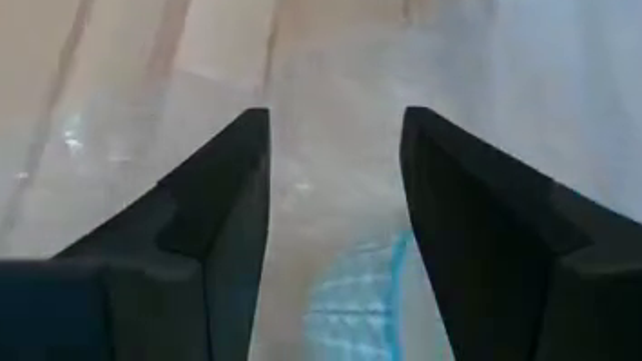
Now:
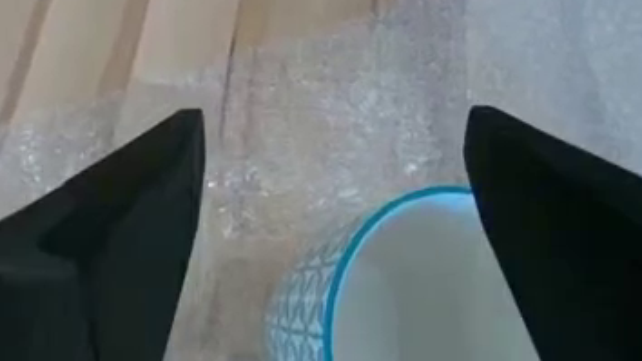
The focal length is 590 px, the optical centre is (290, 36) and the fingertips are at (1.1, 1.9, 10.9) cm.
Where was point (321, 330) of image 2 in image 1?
[384, 308]
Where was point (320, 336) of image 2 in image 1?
[382, 313]
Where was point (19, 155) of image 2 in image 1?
[65, 139]
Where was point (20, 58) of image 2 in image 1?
[67, 49]
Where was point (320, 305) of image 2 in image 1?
[380, 284]
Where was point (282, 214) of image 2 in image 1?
[319, 207]
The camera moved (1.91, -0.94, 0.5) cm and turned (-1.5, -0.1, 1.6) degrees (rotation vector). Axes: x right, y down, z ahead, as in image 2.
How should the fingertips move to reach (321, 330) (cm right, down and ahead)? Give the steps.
Same point in image 1: (384, 308)
Lens distortion: small
Without the rotation = (384, 308) rotated by (1.5, 0.1, -1.6) degrees = (391, 287)
Disparity in x = 391 - 321 = 70 px
Pixels from centre = 391 - 290 = 101 px
Depth = (focal length * move right - pixels from centre * move ahead) / disparity = (590 * 1.91 - 101 * 0.5) / 70 = (1126.9 - 50.5) / 70 = 1076.4 / 70 = 15.4 cm
Right of the camera = (x - centre x) * depth / focal length = (321 - 290) * 15.4 / 590 = 0.8 cm
Down from the camera = (y - centre y) * depth / focal length = (330 - 36) * 15.4 / 590 = 7.7 cm
From the fingertips = (right, down, depth) - fingertips = (0.8, 7.7, 15.4) - (1.1, 1.9, 10.9) = (-0.3, 5.8, 4.5) cm
If I closed now, would that point be between the fingertips? no
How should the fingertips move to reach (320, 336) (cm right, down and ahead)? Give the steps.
Same point in image 1: (382, 313)
Lens distortion: small
Without the rotation = (382, 313) rotated by (1.5, 0.1, -1.6) degrees = (389, 292)
Disparity in x = 389 - 320 = 69 px
Pixels from centre = 389 - 290 = 99 px
Depth = (focal length * move right - pixels from centre * move ahead) / disparity = (590 * 1.91 - 99 * 0.5) / 69 = (1126.9 - 49.5) / 69 = 1077.4 / 69 = 15.6 cm
Right of the camera = (x - centre x) * depth / focal length = (320 - 290) * 15.6 / 590 = 0.8 cm
Down from the camera = (y - centre y) * depth / focal length = (336 - 36) * 15.6 / 590 = 7.9 cm
From the fingertips = (right, down, depth) - fingertips = (0.8, 7.9, 15.6) - (1.1, 1.9, 10.9) = (-0.3, 6.0, 4.7) cm
If I closed now, would that point be between the fingertips? no
